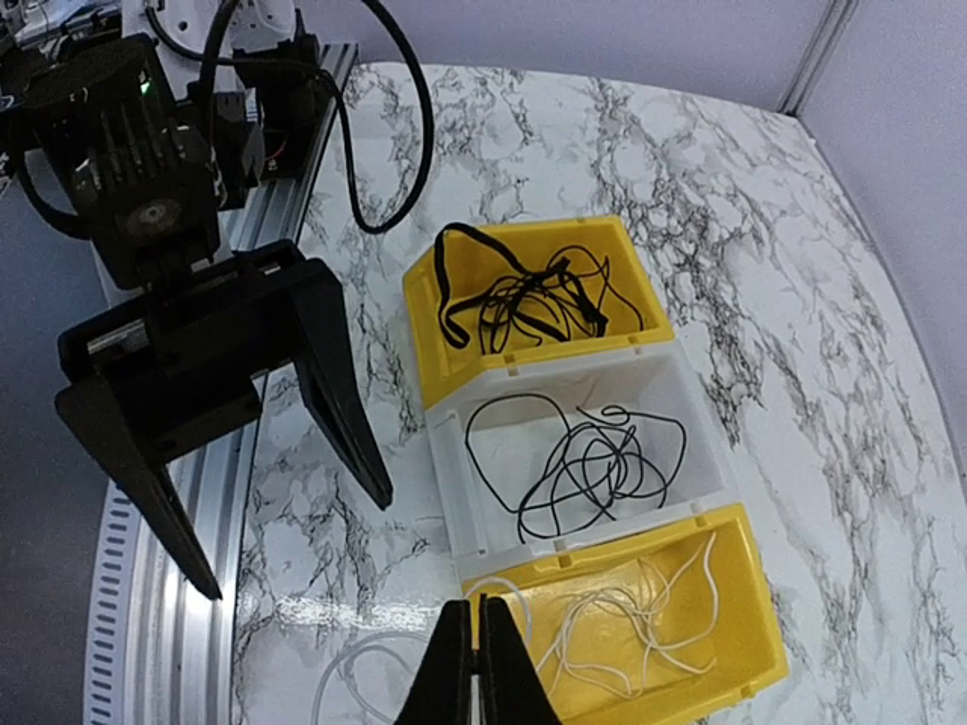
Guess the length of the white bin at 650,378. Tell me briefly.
Somewhere around 18.3 centimeters.

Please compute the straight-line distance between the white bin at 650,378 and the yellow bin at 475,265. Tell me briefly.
Around 16.1 centimeters, point to point.

